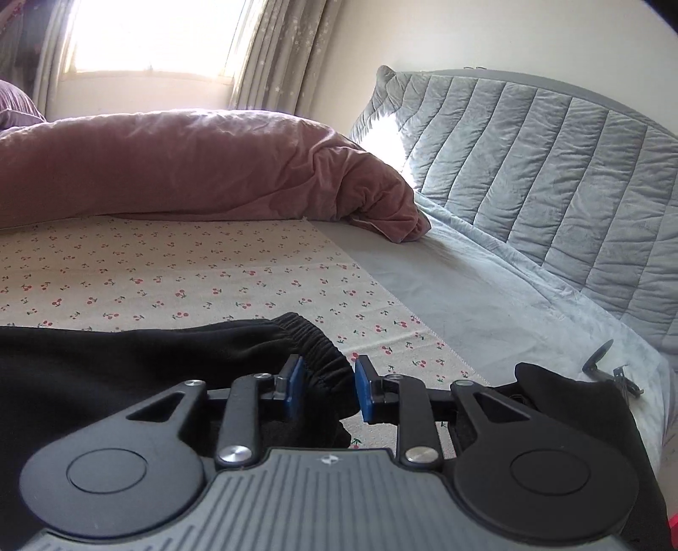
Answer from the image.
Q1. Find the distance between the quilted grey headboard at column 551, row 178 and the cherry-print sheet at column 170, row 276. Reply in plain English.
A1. Close to 927 mm.

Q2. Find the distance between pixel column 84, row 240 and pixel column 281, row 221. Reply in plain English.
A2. Close to 379 mm.

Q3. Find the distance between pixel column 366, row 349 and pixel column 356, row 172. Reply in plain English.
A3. Close to 486 mm.

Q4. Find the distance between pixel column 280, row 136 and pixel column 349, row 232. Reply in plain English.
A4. Close to 260 mm.

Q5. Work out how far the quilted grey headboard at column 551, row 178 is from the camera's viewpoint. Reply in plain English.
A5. 684 mm, roughly.

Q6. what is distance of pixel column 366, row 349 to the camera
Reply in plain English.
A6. Close to 336 mm.

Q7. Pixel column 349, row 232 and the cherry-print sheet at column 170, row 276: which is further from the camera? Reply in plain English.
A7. The more distant is pixel column 349, row 232.

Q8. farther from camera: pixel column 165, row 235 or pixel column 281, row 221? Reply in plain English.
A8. Pixel column 281, row 221, by depth.

